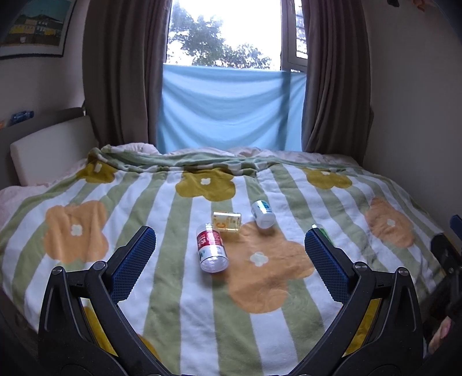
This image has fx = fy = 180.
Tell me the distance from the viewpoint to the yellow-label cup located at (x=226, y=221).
52 cm

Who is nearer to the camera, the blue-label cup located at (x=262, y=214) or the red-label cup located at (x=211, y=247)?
The red-label cup

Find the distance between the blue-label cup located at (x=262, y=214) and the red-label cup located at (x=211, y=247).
22 cm

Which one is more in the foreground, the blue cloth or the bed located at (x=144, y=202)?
The bed

